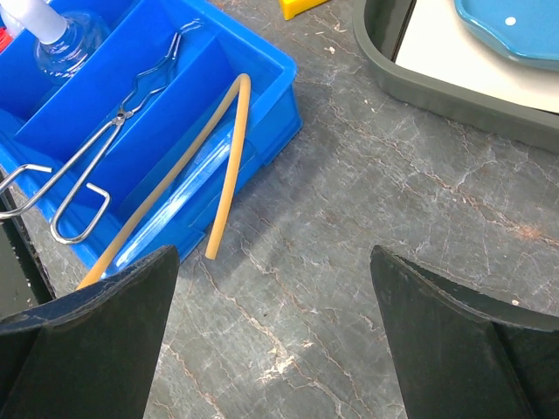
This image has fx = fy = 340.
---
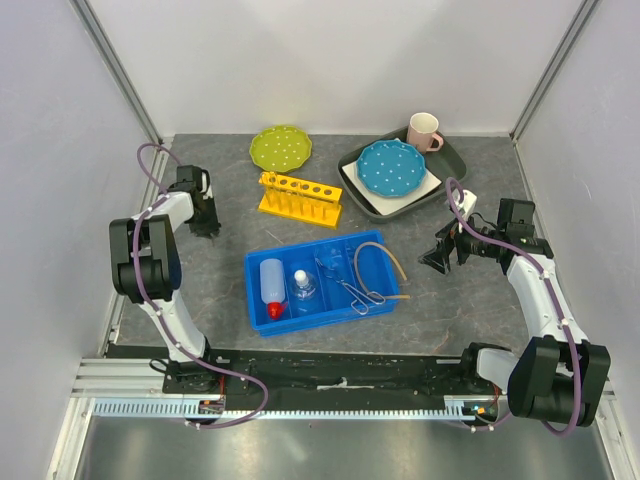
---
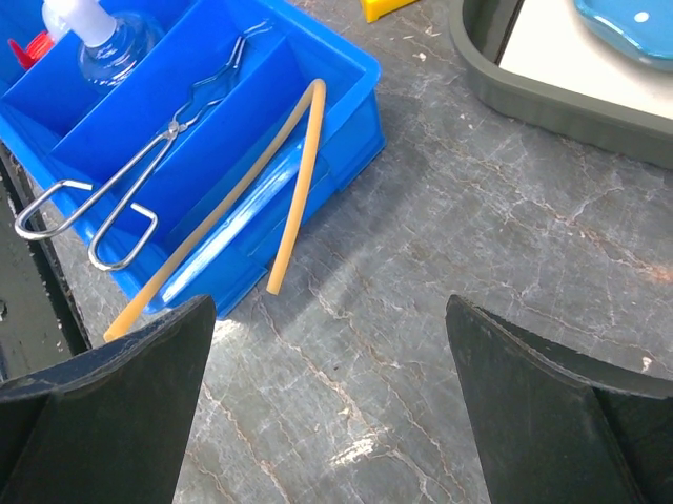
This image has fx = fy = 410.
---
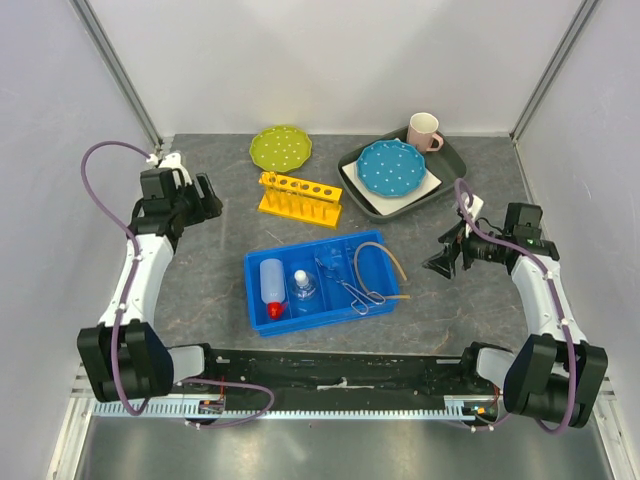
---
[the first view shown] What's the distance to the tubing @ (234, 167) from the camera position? Approx. 8.8 in.
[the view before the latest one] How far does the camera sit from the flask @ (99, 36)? Approx. 12.0 in.
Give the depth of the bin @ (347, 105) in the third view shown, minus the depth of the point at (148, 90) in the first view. -4.0 in.
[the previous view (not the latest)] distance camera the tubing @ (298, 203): Approx. 9.0 in.
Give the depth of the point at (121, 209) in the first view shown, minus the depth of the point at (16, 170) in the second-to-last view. -3.2 in.
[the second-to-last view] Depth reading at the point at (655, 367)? Approx. 9.6 in.
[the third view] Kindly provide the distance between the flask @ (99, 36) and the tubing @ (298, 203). Approx. 8.6 in.
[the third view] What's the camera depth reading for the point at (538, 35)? Approx. 10.8 in.
